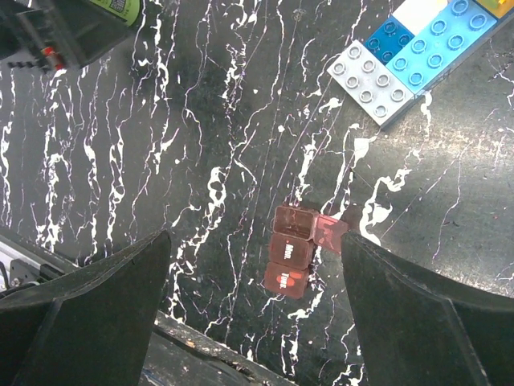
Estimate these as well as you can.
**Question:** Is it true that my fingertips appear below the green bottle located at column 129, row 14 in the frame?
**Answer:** Yes.

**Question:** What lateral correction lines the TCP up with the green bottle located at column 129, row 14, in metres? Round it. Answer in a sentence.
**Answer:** The left/right gap between the gripper fingers and the green bottle located at column 129, row 14 measures 0.15 metres to the left.

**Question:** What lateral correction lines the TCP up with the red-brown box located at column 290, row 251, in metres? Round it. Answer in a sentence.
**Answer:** The left/right gap between the gripper fingers and the red-brown box located at column 290, row 251 measures 0.03 metres to the right.

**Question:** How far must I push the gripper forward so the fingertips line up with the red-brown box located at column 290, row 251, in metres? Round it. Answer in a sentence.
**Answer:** The along-axis distance from the fingertips to the red-brown box located at column 290, row 251 works out to 0.07 metres.

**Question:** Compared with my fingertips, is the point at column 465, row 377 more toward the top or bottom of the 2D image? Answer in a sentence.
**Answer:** The point at column 465, row 377 is nearer the bottom of the 2D image than the fingertips.

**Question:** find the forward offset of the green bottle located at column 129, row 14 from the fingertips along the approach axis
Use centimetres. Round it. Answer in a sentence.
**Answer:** The approach depth from the fingertips to the green bottle located at column 129, row 14 is about 33 centimetres.

